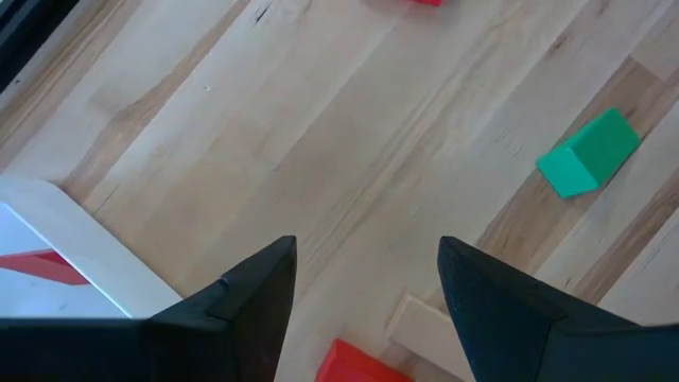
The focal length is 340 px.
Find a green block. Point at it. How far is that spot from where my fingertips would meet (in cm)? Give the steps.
Where the fingertips would meet: at (373, 254), depth ≈ 11.0 cm
Green block: at (584, 160), depth ≈ 20.6 cm
Ahead = object depth - fingertip depth = 20.6 - 11.0 = 9.6 cm
Right of the fingertips ≈ 13.7 cm
Down from the fingertips ≈ -3.9 cm
Straight-line distance = √(ahead² + right² + down²) = √(9.6² + 13.7² + (-3.9)²) = 17.2 cm
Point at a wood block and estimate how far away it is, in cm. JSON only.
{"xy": [420, 328], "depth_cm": 22.7}
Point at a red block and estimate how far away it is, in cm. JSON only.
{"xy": [350, 366], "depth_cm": 20.6}
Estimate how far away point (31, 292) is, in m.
0.24
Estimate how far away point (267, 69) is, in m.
0.23
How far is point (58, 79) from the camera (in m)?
0.24
